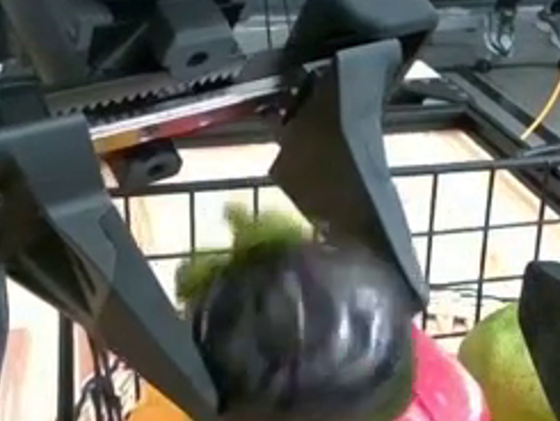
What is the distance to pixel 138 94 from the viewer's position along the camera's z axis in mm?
187

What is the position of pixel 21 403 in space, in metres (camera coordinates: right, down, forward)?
(-0.134, 0.099, 0.378)

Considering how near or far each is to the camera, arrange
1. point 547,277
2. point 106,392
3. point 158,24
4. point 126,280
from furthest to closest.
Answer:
point 106,392 > point 158,24 > point 126,280 > point 547,277

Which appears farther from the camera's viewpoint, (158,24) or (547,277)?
(158,24)

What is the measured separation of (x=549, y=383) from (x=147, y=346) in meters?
0.088

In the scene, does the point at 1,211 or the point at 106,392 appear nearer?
the point at 1,211

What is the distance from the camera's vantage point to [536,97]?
294.2 cm

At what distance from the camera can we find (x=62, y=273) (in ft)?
0.565

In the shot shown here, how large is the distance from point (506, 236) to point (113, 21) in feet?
1.379

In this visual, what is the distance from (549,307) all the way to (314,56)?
13.6cm

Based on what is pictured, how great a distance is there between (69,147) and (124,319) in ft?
0.134

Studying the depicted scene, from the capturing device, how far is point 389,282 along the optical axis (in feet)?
0.592

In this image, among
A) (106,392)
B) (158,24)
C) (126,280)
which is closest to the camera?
(126,280)

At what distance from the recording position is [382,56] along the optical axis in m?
0.226

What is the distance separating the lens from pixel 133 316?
163mm

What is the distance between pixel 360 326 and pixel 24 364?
0.288 meters

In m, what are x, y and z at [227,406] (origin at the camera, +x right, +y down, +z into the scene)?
(-0.012, 0.044, 0.169)

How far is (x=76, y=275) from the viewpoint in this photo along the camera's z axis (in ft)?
0.550

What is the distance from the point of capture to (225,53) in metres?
0.197

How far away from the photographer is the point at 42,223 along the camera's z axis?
167 mm

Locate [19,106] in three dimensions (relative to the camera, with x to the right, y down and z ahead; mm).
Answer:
(-65, -26, 177)

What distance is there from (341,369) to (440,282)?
13.47 inches
